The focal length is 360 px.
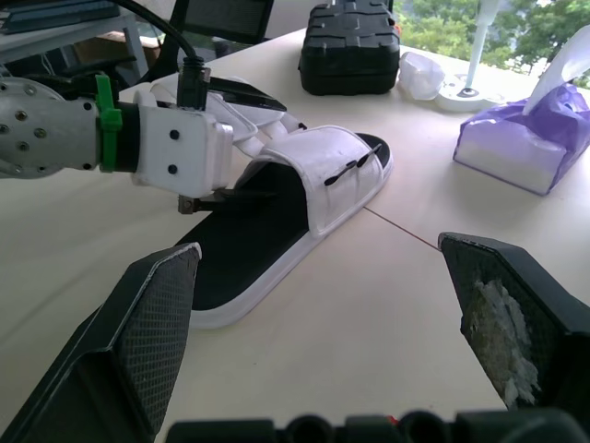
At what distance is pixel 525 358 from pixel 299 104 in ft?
1.620

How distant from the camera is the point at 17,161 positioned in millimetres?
200

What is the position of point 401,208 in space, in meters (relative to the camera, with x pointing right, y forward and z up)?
(0.100, 0.338, 0.015)

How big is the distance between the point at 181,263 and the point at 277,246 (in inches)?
7.43

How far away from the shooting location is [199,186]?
223 millimetres

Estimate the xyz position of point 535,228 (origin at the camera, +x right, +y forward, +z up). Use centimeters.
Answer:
(20.7, 30.6, -0.3)

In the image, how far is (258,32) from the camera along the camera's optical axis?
2.827 ft

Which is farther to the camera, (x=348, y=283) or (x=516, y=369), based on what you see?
(x=348, y=283)

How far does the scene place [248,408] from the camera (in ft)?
0.705

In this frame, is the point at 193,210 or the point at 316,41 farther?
the point at 316,41

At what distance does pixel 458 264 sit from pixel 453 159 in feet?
1.085

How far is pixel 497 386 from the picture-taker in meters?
0.073

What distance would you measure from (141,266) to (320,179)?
0.686ft

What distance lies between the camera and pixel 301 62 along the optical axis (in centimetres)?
50.8

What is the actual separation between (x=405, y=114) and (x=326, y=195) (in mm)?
252

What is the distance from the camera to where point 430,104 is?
0.484 metres

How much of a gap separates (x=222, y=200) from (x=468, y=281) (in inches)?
8.68

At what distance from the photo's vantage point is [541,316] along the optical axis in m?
0.061

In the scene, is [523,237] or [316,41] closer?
[523,237]

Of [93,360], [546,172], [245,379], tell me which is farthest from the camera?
[546,172]

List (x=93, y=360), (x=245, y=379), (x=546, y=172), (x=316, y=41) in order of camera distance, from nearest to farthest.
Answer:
(x=93, y=360)
(x=245, y=379)
(x=546, y=172)
(x=316, y=41)

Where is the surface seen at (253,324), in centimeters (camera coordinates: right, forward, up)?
(-2.9, 25.4, -7.0)

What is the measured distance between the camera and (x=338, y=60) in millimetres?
484
